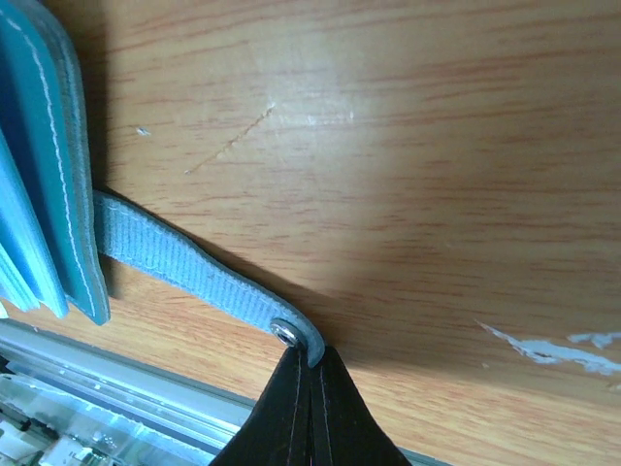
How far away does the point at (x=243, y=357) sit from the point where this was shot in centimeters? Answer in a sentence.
Its depth is about 11.9 centimetres.
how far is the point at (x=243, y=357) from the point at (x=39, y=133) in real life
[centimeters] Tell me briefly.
About 8.3 centimetres, straight-line.
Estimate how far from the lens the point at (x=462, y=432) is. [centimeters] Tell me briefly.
9.8 centimetres.
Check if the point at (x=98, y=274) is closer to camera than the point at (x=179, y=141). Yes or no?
No.
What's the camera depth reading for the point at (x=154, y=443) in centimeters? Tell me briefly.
27.6 centimetres from the camera.
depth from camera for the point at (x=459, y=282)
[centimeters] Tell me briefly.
6.0 centimetres from the camera.
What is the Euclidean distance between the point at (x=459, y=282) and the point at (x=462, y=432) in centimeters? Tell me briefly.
Just about 6.0 centimetres.
